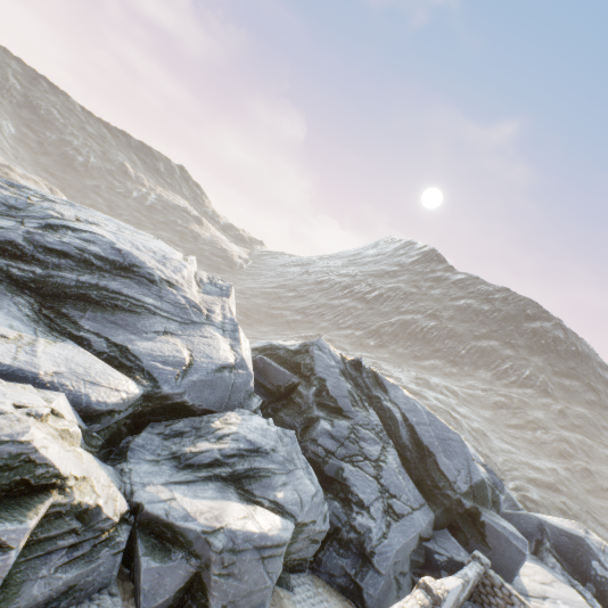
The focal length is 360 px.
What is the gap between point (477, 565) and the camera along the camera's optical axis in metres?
14.0

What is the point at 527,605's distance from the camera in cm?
1317

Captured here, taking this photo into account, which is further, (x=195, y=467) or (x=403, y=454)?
(x=403, y=454)

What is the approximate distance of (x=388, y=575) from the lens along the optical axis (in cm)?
1319

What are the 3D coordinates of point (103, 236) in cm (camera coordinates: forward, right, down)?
(1686, -909, -300)

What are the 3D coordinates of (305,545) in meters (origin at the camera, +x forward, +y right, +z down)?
(12.31, 0.08, 8.36)

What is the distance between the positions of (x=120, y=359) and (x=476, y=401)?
64.5m

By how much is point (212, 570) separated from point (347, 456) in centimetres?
821

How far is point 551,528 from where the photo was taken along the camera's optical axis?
20645mm

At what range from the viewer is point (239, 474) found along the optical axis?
39.1ft

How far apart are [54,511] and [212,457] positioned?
5.03 meters

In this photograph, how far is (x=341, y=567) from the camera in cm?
1320

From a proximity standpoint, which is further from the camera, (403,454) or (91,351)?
(403,454)

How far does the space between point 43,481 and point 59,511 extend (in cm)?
95

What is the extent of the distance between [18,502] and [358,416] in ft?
46.9

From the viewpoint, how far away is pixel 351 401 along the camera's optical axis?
18876mm

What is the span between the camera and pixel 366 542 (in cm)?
1346

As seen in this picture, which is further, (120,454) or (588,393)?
(588,393)

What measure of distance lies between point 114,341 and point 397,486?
42.7 ft

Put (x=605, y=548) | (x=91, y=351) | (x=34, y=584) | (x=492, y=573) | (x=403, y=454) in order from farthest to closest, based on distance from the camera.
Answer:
(x=605, y=548)
(x=403, y=454)
(x=492, y=573)
(x=91, y=351)
(x=34, y=584)

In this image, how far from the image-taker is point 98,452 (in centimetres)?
1116

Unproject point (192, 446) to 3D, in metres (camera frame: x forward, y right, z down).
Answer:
(12.08, -3.67, 4.79)

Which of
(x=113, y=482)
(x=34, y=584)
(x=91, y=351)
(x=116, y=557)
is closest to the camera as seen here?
(x=34, y=584)
